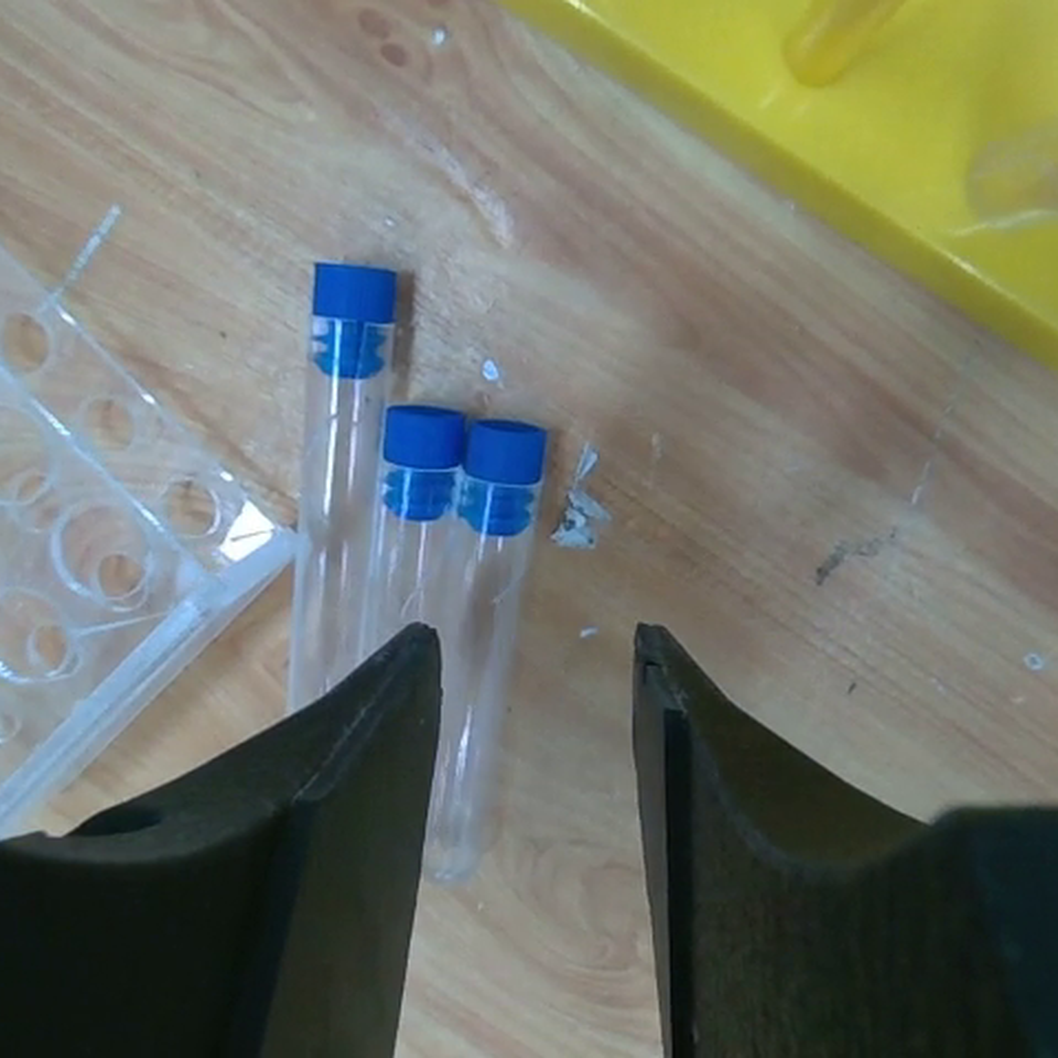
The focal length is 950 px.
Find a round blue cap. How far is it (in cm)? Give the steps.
Position in the image: (358, 292)
Edge pixels: (313, 288), (396, 298)
Size in pixels = √((396 − 313)² + (298 − 288)²) = 84 px
Actual size ≈ 1.3 cm
Depth = focal length × actual size / size in pixels = 950 × 1.3 / 84 = 14.7 cm
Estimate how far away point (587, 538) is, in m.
0.161
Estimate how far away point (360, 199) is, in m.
0.151
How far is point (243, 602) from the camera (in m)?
0.166
